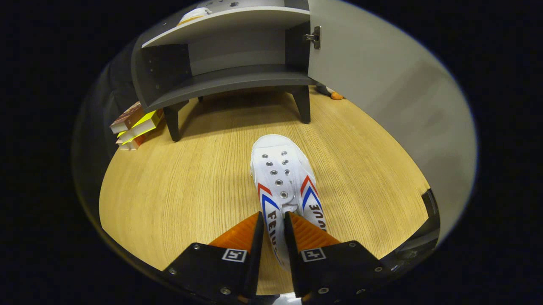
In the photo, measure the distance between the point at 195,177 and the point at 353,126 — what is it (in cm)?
39.4

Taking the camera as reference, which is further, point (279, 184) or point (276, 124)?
point (276, 124)

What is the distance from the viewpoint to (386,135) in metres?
0.303

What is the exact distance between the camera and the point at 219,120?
0.349 metres

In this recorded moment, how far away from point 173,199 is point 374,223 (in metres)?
0.333

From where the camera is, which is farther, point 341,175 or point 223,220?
point 341,175

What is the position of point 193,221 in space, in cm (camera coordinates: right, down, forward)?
(-11.8, 11.6, 15.9)

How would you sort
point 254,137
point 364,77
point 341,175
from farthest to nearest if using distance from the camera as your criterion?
point 254,137 → point 341,175 → point 364,77

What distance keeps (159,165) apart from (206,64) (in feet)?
1.410

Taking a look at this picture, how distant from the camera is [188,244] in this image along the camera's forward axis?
0.129 m

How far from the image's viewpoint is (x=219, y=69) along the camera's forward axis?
1.316ft

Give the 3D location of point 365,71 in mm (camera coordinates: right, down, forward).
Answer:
(108, -112, 108)

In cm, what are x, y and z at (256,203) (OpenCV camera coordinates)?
(-2.2, 8.2, 18.3)

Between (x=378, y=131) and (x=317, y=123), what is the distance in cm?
19.7

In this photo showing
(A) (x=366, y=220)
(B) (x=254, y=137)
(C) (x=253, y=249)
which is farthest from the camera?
(B) (x=254, y=137)

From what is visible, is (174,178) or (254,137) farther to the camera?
(254,137)

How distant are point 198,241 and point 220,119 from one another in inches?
12.82

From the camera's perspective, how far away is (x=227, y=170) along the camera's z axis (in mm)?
228

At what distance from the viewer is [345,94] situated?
0.534 feet

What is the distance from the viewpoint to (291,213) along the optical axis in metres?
0.131

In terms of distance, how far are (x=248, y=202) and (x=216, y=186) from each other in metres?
0.063

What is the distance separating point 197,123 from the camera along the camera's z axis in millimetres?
347

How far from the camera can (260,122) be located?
331 millimetres
